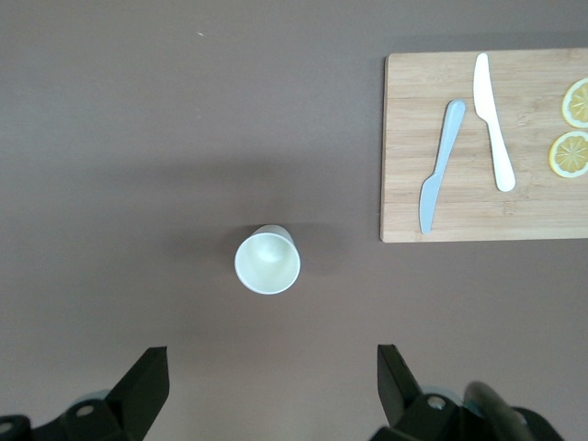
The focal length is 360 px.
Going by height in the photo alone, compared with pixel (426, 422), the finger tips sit higher.
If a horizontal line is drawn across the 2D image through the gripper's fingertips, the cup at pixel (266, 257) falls above it.
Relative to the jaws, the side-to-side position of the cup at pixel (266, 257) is 26 mm to the left.
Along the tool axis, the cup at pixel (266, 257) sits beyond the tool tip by 324 mm.
